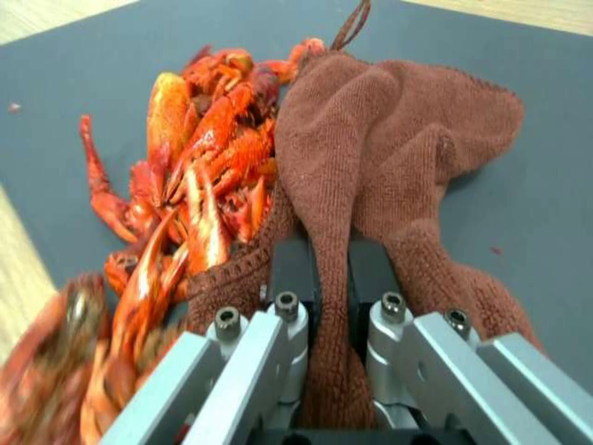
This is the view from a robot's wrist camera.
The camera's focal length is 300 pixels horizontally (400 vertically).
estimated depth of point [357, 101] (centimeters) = 14.4
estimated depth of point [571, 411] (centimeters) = 6.0
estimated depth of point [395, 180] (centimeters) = 14.3
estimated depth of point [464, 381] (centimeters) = 6.2
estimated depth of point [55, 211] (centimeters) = 17.5
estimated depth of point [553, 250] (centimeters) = 14.5
